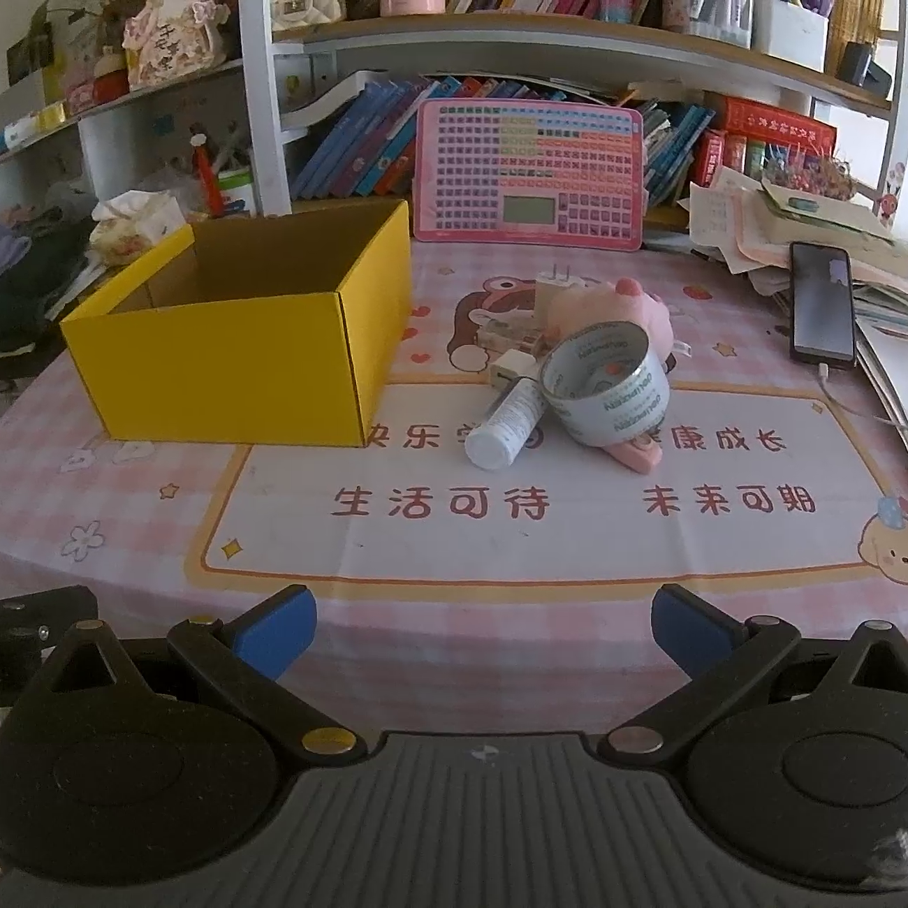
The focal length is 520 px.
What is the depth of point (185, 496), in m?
0.323
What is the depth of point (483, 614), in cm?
26.7
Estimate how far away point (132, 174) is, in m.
0.763
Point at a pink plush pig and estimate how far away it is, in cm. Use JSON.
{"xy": [577, 307], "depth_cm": 40.8}
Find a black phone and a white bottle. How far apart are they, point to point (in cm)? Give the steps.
Black phone: pixel (822, 335), depth ~ 44.6 cm
White bottle: pixel (492, 445), depth ~ 32.9 cm
Gap across the image ~ 36.8 cm
Depth gap = 44.6 - 32.9 = 11.7 cm
Straight-line distance = sqrt(gap across the image**2 + depth gap**2) = sqrt(36.8**2 + 11.7**2) = 38.6 cm
